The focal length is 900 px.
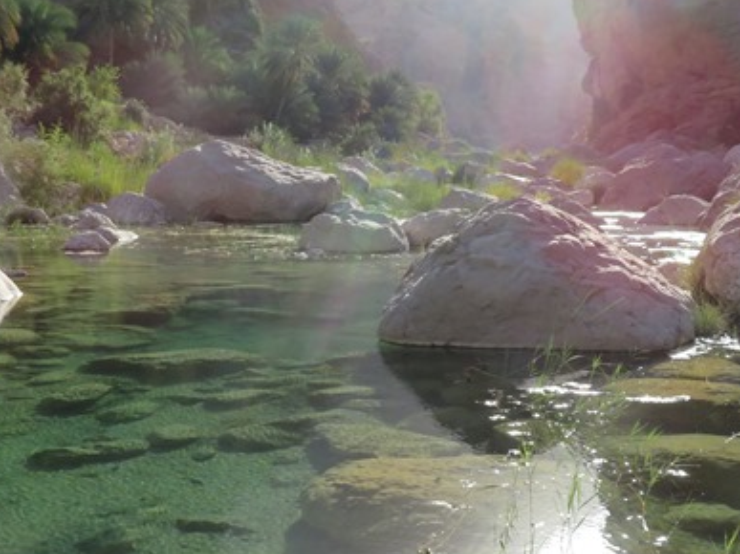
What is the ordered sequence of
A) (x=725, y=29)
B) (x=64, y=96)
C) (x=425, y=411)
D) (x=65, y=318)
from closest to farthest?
(x=425, y=411) → (x=65, y=318) → (x=64, y=96) → (x=725, y=29)

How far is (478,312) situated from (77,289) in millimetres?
4350

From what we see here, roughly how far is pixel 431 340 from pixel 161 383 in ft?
6.25

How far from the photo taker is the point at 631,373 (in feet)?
16.6

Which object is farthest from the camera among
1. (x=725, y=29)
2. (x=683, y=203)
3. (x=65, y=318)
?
(x=725, y=29)

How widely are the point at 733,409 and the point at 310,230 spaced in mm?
9512

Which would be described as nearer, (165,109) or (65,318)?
(65,318)

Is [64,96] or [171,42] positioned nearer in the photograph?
[64,96]

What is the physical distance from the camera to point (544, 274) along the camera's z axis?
581 centimetres

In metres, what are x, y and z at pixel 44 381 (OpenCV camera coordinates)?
(-1.75, 0.56, 4.77)

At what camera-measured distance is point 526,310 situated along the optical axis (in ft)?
18.9

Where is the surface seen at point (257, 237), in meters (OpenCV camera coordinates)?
(-1.84, -0.63, 14.56)

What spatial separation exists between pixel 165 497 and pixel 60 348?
114 inches

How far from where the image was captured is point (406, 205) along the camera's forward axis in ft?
68.0

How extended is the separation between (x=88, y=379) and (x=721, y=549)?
3.39m

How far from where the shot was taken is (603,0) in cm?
4279

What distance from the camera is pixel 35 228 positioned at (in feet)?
47.8

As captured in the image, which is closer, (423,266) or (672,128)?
(423,266)

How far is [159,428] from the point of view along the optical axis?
3.94 meters

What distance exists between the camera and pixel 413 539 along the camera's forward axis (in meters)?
2.67

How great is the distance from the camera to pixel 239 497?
310 cm

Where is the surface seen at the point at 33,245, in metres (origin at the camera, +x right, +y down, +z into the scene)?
(-4.90, -0.46, 12.92)

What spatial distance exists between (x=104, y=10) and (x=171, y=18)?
439cm
